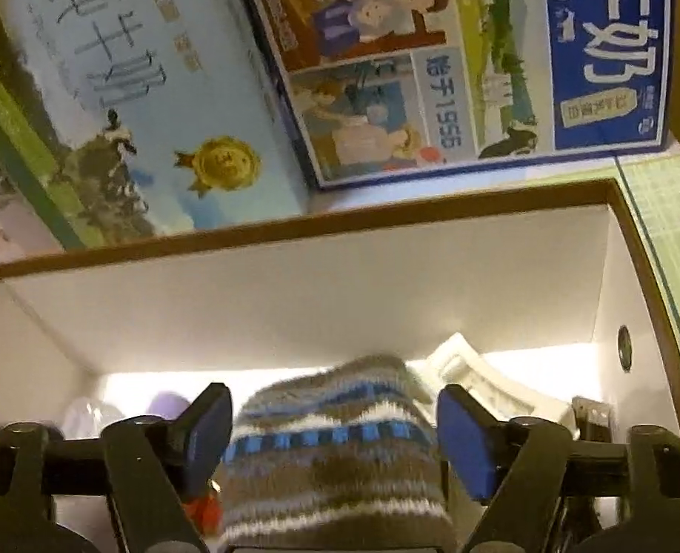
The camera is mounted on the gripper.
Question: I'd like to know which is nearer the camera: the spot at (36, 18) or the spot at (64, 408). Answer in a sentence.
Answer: That's the spot at (36, 18).

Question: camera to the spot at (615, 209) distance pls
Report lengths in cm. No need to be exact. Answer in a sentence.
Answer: That's 20 centimetres.

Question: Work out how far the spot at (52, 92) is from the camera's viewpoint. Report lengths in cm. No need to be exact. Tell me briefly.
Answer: 31 centimetres.

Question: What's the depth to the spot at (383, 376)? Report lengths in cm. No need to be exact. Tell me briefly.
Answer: Roughly 26 centimetres from the viewpoint.

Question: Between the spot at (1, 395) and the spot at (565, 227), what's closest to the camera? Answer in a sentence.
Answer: I'd say the spot at (565, 227).

